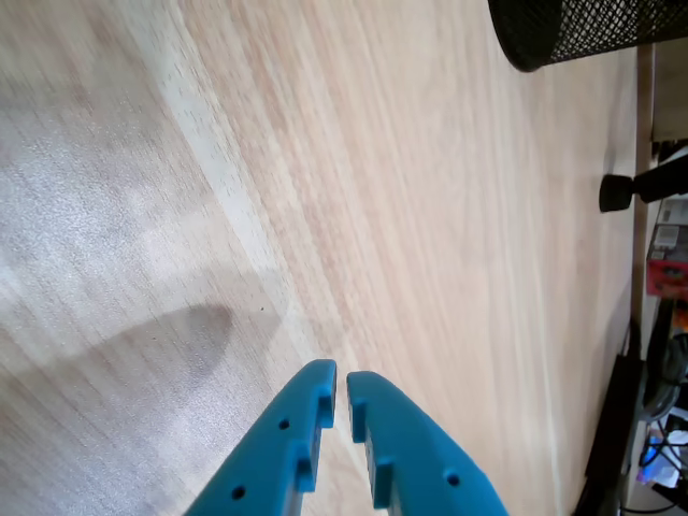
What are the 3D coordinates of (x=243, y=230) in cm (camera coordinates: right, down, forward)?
(-2.7, -2.0, 14.1)

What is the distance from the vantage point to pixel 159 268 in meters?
0.124

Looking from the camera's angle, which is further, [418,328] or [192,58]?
[418,328]

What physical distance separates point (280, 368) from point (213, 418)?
0.111 feet

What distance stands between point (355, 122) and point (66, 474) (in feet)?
0.562

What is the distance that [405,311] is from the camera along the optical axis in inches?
8.53

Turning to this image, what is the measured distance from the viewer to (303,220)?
6.25 inches

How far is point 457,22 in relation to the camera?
0.206 meters

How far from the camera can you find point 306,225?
160 millimetres

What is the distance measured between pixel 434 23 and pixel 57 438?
242 millimetres

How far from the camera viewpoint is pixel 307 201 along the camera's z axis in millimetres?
159

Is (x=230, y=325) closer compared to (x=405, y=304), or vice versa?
(x=230, y=325)

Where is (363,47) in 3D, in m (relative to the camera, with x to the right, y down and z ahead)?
(0.022, -0.104, 0.165)

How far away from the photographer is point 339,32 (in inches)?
6.13

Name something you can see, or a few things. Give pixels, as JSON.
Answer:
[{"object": "black stand", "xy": [634, 188]}]

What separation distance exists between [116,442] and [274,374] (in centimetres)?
6.2

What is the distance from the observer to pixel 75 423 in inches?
4.52
